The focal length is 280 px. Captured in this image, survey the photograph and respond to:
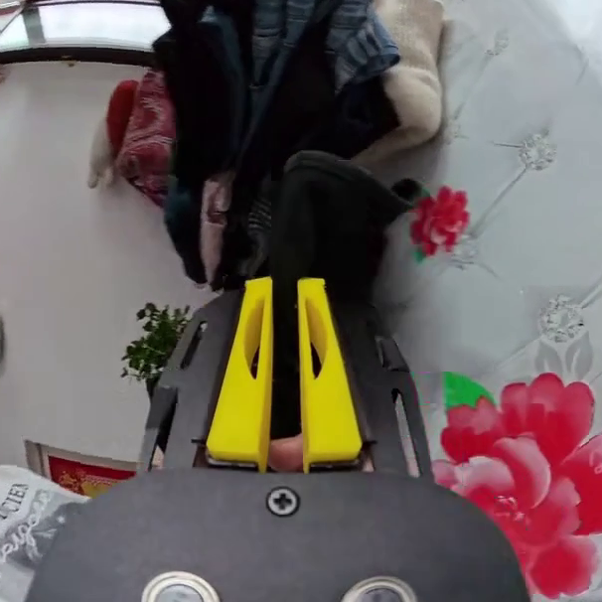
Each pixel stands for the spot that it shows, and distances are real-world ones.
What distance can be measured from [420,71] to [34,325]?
2.061 metres

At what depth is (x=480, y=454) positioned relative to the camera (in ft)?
0.764

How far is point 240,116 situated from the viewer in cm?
38.0

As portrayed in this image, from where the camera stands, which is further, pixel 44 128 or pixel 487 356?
pixel 44 128

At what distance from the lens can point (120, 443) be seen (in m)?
1.428

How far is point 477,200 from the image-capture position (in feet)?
0.914

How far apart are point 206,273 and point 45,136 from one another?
1857 mm

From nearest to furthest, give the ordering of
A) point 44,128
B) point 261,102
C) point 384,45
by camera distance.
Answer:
point 384,45 < point 261,102 < point 44,128

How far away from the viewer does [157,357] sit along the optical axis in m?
1.250

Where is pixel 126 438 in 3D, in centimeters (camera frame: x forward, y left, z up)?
(144.8, 109.4, -90.8)

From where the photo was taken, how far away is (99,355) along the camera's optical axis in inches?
55.20

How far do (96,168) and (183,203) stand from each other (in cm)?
147.7

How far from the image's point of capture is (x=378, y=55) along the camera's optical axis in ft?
0.832

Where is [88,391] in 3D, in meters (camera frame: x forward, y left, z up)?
(1.350, 1.285, -0.585)

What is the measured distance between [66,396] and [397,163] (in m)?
1.996

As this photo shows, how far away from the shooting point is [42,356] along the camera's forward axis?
3.976 ft

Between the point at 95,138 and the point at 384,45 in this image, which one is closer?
the point at 384,45

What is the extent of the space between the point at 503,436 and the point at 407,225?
300mm

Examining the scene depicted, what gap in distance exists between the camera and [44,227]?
123.2 cm

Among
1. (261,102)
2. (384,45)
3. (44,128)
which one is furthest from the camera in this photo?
(44,128)

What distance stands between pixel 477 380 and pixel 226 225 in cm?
51.6

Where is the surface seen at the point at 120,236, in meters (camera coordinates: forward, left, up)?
(1.481, 1.127, 0.394)

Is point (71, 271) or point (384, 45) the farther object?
point (71, 271)
